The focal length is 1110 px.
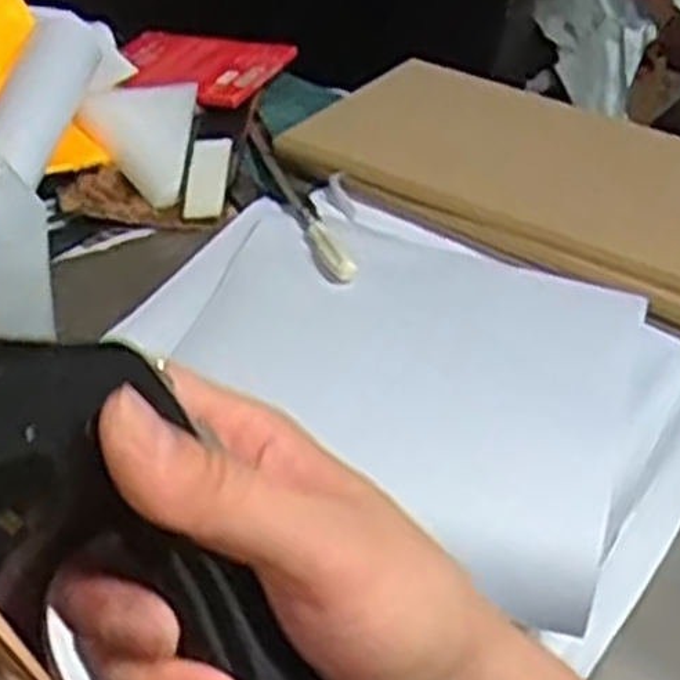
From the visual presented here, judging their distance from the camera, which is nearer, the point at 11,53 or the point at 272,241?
the point at 272,241

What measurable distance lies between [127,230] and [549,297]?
33.9 cm

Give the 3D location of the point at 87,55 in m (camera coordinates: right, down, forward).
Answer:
(-0.235, -0.264, 1.010)

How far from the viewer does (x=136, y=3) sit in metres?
1.53

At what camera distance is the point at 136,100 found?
1.01 metres

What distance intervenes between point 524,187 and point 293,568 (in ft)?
3.34

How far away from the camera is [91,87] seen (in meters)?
1.02

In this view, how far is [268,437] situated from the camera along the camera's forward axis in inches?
11.13

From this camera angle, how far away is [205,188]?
926 millimetres

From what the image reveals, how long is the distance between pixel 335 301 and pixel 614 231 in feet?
1.76

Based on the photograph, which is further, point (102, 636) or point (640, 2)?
point (640, 2)

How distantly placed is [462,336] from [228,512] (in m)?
0.61

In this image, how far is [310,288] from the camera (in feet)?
2.62

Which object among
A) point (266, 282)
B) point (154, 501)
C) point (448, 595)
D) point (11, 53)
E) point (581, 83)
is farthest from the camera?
point (581, 83)

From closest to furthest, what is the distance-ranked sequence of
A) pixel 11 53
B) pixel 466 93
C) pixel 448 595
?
1. pixel 448 595
2. pixel 11 53
3. pixel 466 93

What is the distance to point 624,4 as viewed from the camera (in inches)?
68.19

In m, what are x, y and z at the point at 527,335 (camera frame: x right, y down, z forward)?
(0.141, -0.004, 0.847)

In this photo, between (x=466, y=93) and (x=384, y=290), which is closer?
(x=384, y=290)

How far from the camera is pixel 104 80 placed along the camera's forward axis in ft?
3.37

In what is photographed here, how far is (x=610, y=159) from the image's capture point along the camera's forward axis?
110.6 centimetres

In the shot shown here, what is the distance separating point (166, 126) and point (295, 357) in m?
0.30

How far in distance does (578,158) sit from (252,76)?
0.34 meters

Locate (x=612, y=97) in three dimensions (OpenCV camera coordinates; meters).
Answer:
(0.429, -0.381, 1.741)
